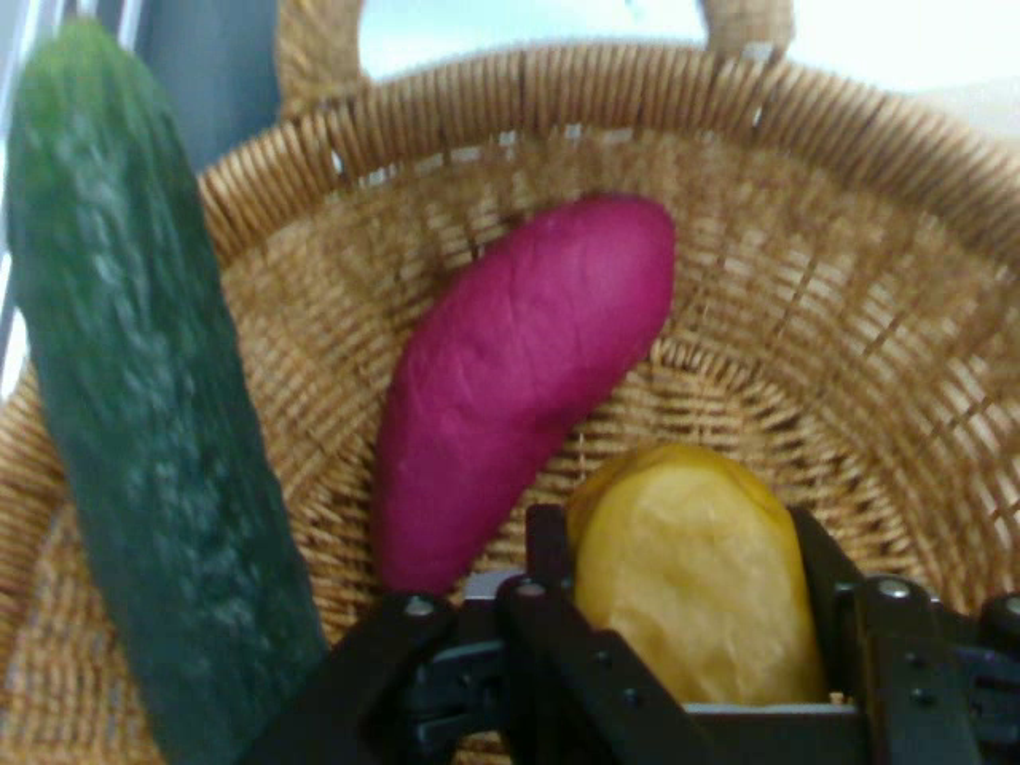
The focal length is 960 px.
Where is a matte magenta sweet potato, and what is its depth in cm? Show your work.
Position in the image: (518, 384)
Edge pixels: (371, 532), (646, 199)
Size in the image = sqrt((646 - 371)^2 + (532 - 199)^2) = 432 px
Physical size ≈ 10.6 cm
Distance from the camera = focal length * physical size / size in the image = 960 * 10.6 / 432 = 23.6 cm
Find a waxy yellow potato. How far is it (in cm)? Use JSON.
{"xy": [694, 576], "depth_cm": 14.9}
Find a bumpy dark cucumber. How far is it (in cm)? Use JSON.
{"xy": [145, 415], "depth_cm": 17.9}
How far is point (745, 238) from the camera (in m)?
0.233
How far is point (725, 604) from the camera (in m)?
0.146
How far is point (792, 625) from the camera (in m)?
0.145
